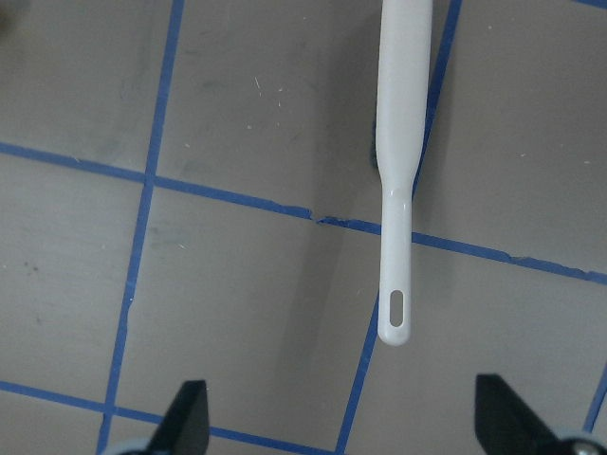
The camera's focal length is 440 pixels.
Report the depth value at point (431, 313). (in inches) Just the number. 16.7
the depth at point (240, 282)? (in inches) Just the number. 16.6
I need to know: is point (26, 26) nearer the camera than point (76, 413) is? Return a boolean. True
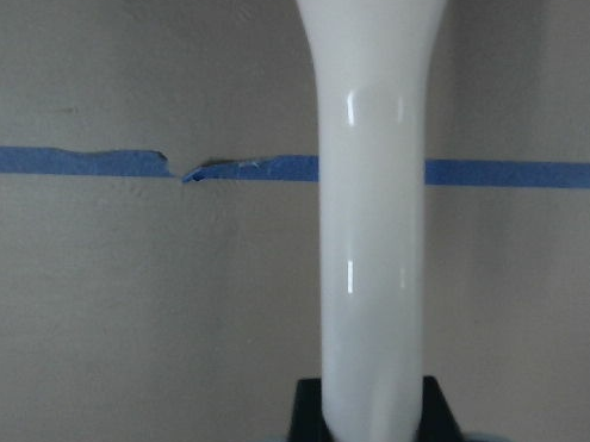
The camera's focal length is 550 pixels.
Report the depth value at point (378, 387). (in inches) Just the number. 5.1
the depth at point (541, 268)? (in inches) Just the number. 8.3
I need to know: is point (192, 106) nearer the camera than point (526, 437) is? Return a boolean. True
